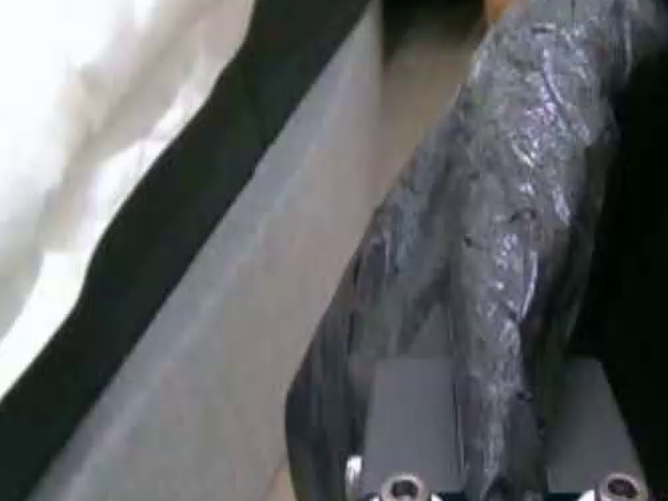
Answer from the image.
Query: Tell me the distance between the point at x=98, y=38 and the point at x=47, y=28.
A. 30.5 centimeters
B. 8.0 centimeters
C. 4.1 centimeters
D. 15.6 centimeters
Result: C
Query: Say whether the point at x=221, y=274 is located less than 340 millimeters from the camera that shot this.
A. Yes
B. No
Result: B
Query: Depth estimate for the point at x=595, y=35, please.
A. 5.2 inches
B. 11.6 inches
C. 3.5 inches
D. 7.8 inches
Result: A
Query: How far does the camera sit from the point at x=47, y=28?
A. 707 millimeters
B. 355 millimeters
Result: B
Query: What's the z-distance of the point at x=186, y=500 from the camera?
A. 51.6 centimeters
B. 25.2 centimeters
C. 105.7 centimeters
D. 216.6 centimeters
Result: A
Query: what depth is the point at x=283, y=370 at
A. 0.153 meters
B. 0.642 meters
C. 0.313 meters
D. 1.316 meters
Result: B
